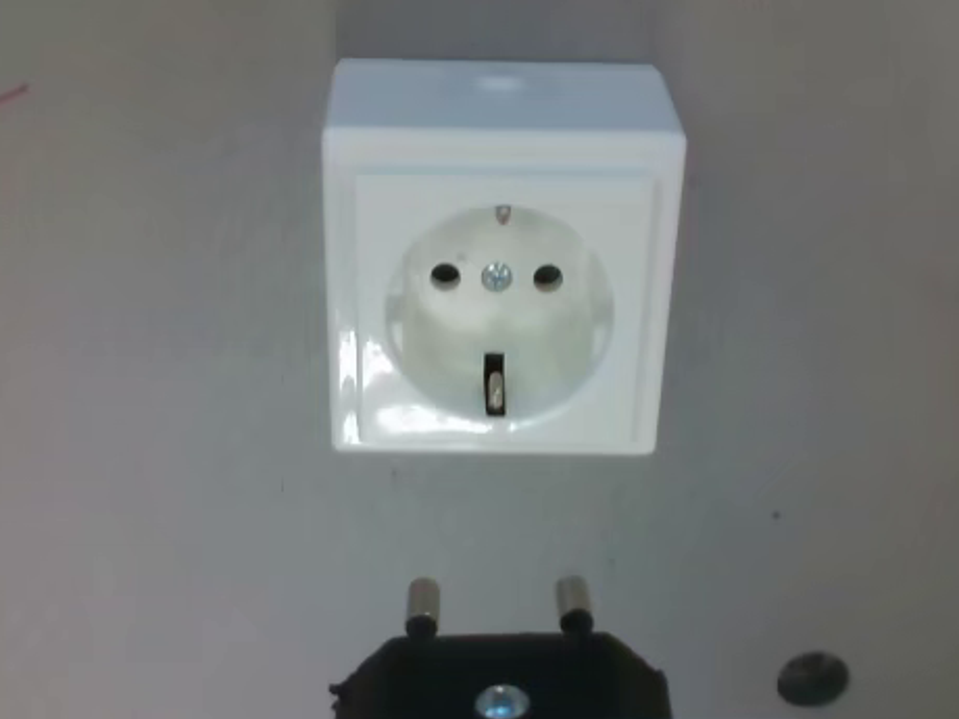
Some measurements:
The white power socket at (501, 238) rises 2 inches from the table.
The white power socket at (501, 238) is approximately 2 inches in width.
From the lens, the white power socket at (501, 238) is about 9 inches away.
